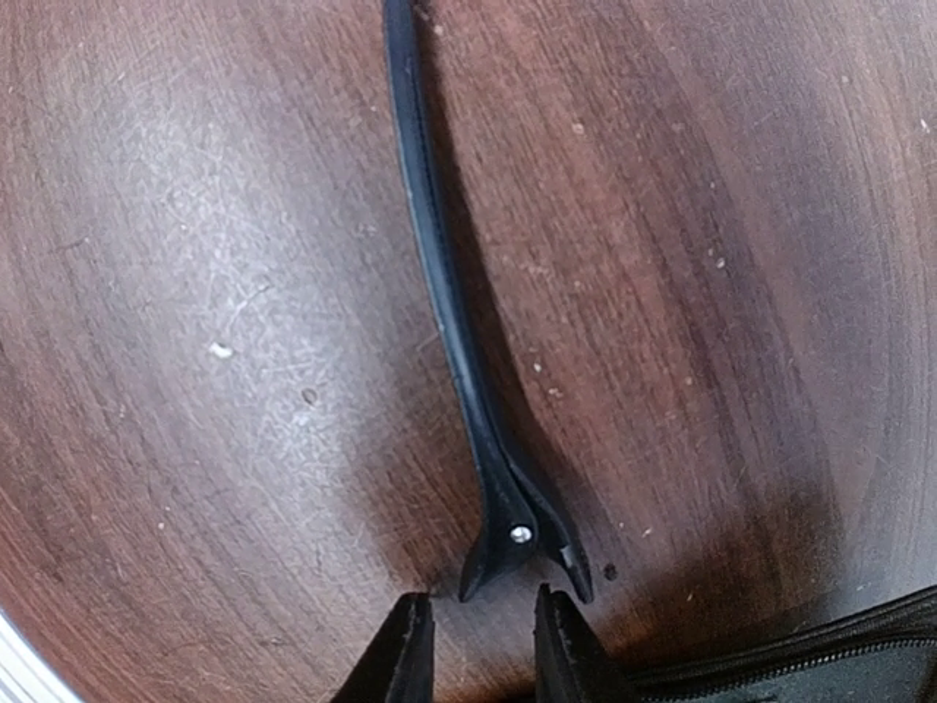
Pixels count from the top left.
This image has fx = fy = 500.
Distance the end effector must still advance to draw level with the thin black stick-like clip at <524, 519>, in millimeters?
9
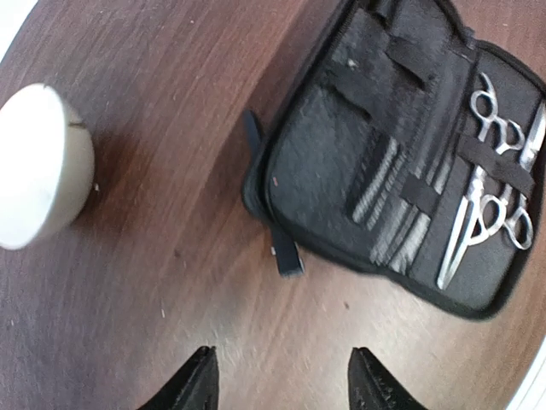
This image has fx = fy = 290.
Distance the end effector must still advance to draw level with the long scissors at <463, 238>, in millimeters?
87
